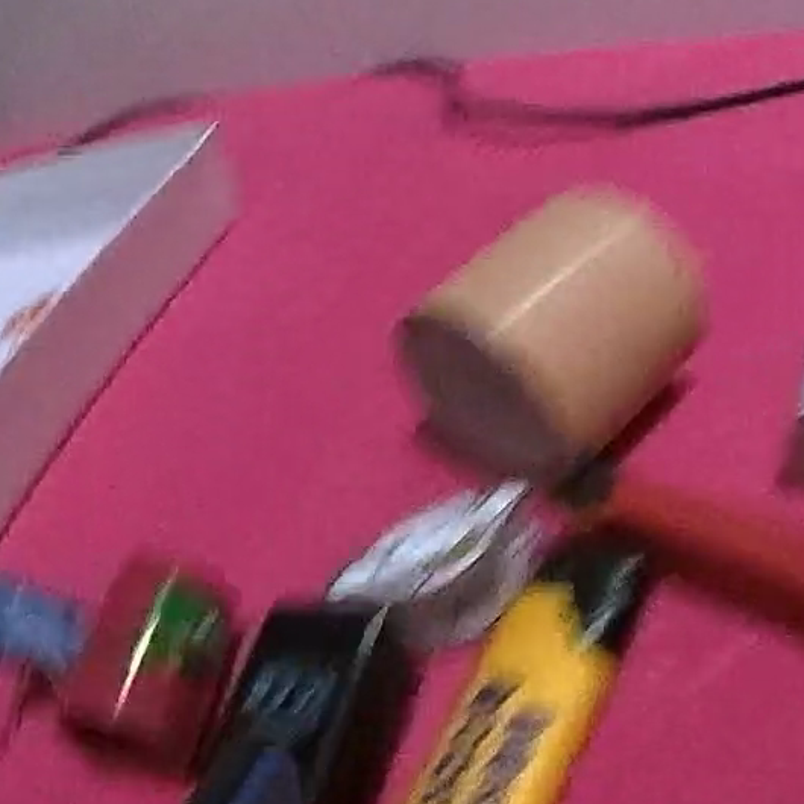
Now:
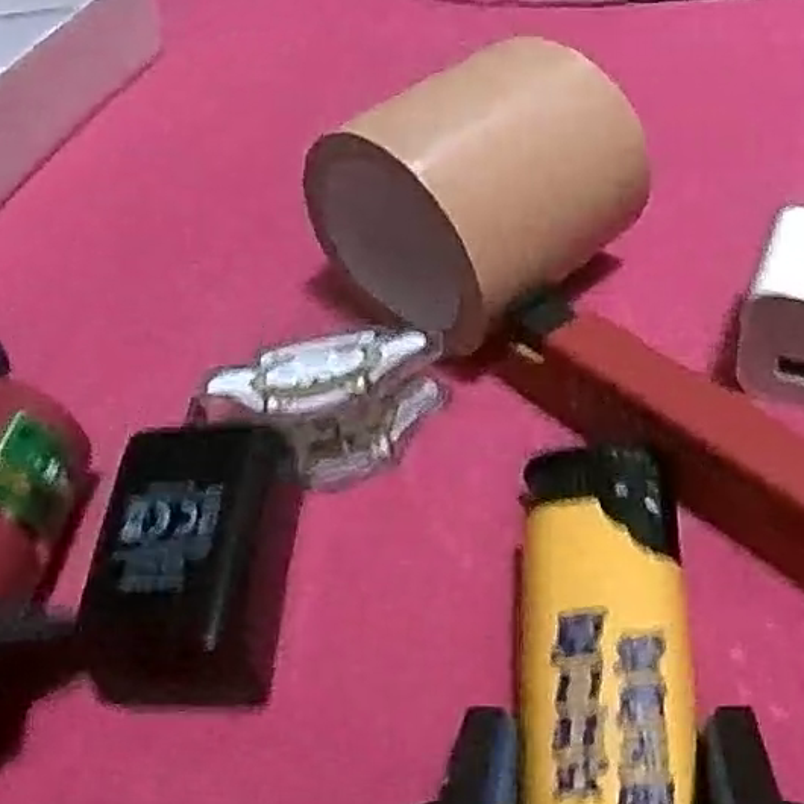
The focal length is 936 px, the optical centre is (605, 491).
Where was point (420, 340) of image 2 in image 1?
[520, 487]
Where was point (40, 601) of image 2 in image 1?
[202, 738]
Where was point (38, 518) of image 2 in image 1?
[201, 664]
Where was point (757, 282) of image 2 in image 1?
out of view
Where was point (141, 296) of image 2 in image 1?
[260, 455]
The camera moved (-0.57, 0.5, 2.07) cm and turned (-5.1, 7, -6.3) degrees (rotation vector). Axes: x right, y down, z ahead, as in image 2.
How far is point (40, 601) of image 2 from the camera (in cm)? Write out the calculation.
Same point in image 1: (202, 738)
Lens distortion: too large to triangulate
Depth ≈ 14.7 cm
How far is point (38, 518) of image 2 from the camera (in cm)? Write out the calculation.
Same point in image 1: (201, 664)
Lens distortion: too large to triangulate
Depth ≈ 13.7 cm
